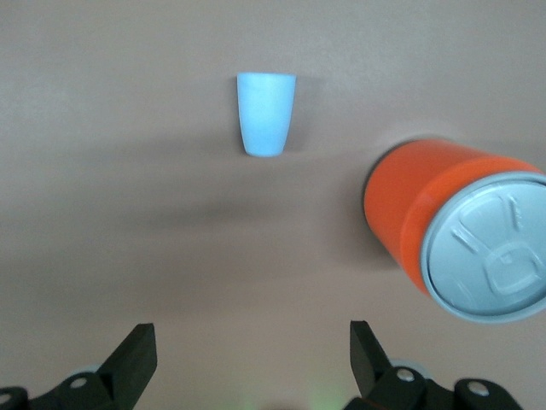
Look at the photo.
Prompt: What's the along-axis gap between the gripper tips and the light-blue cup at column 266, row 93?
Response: 27.5 centimetres

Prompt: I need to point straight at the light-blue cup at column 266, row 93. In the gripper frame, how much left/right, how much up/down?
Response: 0.3 centimetres right, 17.2 centimetres up

